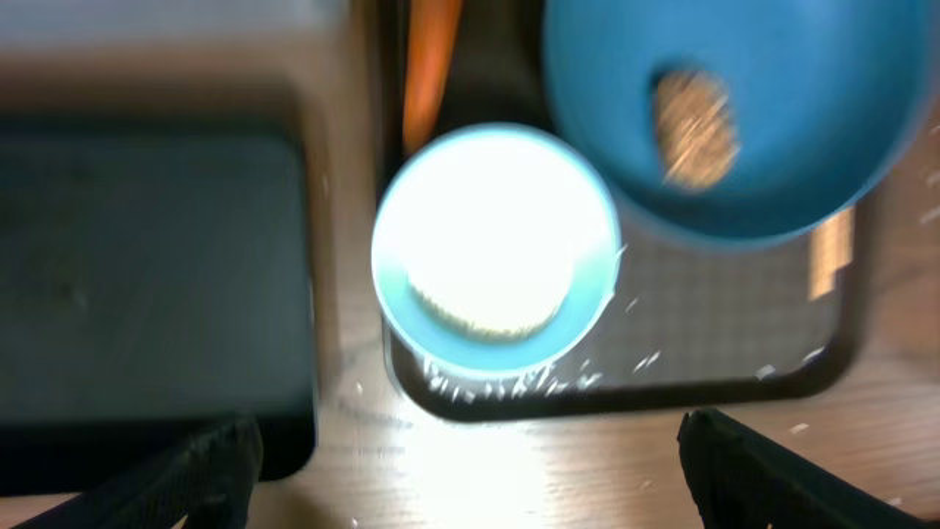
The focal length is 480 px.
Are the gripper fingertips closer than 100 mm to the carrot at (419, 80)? no
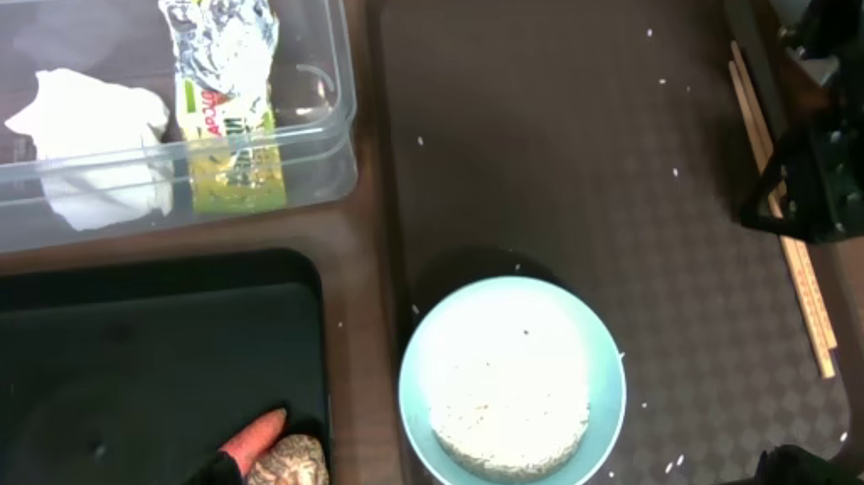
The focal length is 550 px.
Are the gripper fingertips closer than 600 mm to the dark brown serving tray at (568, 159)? yes
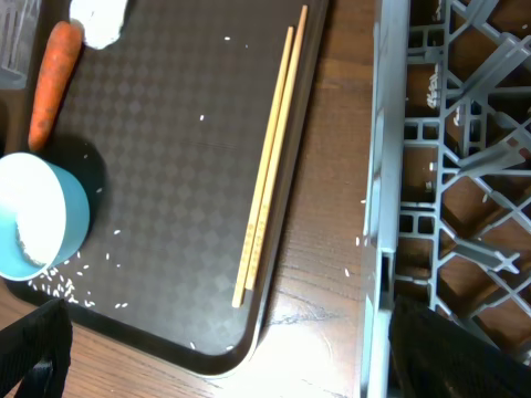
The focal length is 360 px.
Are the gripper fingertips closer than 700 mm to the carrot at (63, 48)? yes
